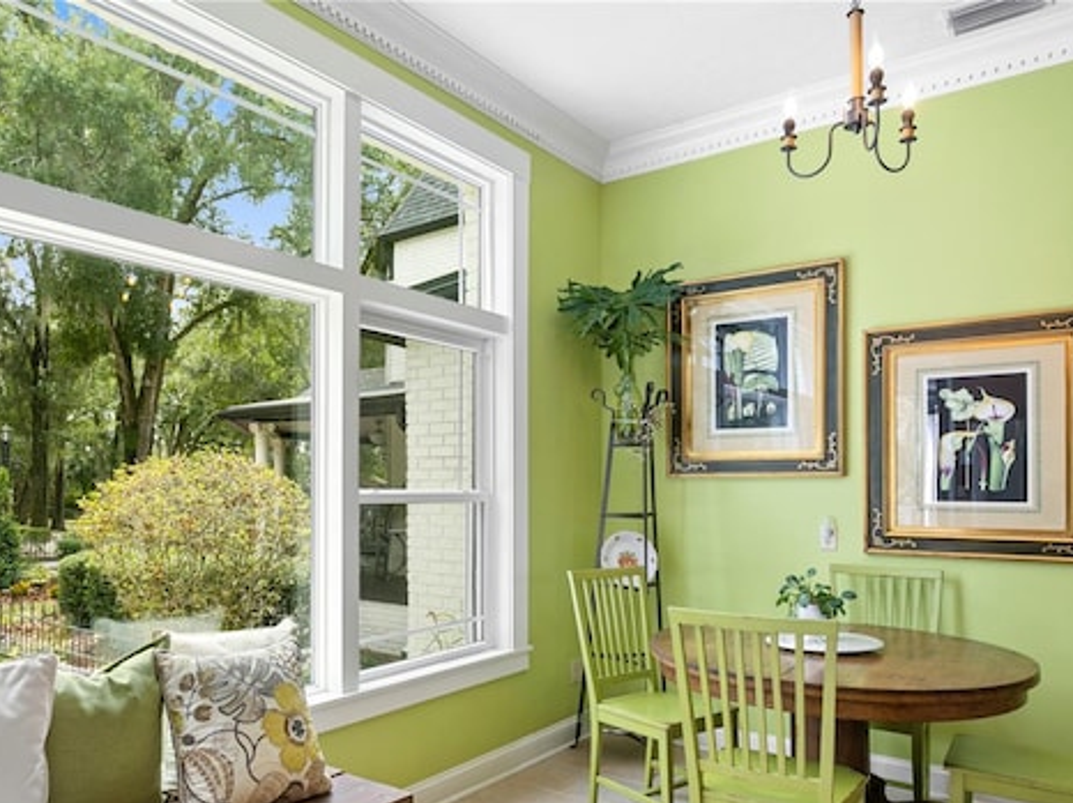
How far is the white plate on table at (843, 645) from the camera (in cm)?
280.3
